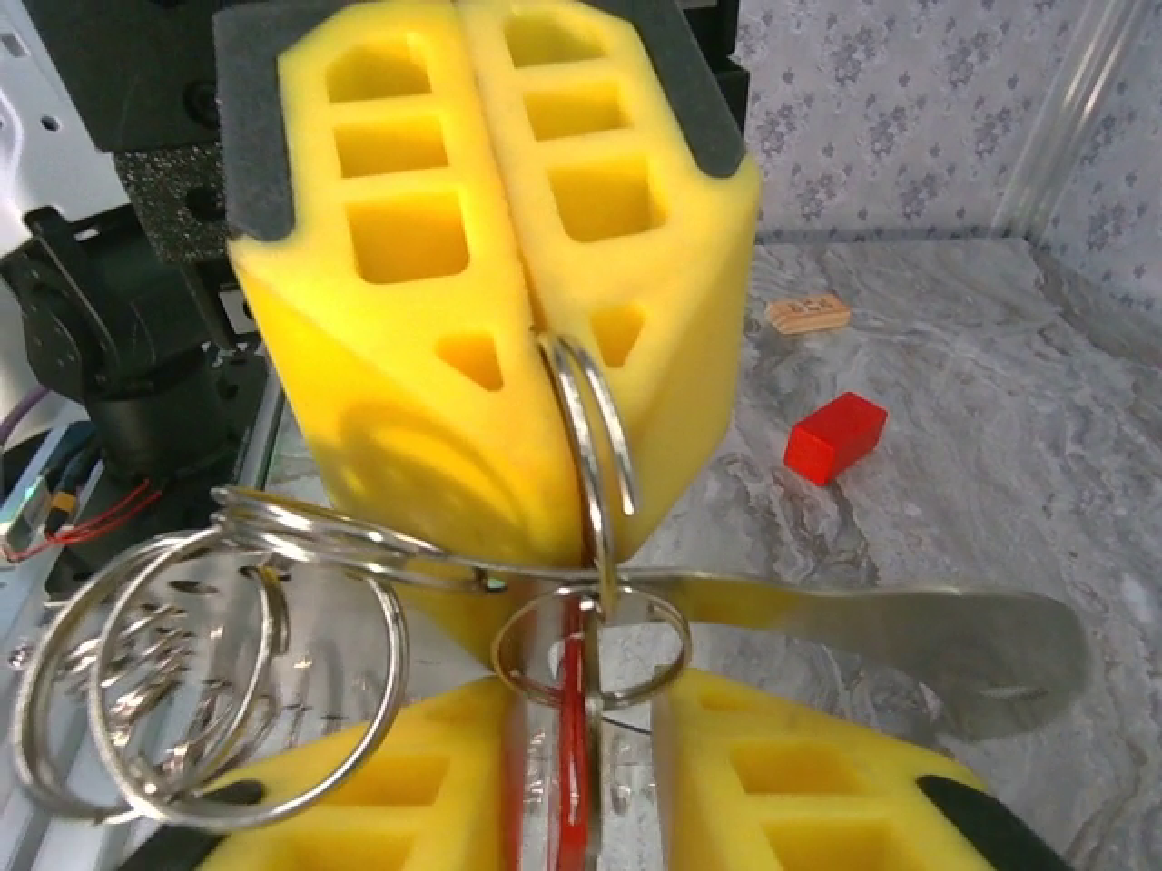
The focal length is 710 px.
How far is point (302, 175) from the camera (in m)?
0.066
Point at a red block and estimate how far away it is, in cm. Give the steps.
Position in the image: (837, 434)
Edge pixels: (792, 467), (876, 406)
Apparent size = sqrt((876 - 792)^2 + (467 - 406)^2) = 104 px
Physical size: about 6.5 cm
Distance = focal length * physical size / apparent size = 710 * 6.5 / 104 = 44.4 cm
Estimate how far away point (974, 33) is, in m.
0.642
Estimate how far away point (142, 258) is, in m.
0.311
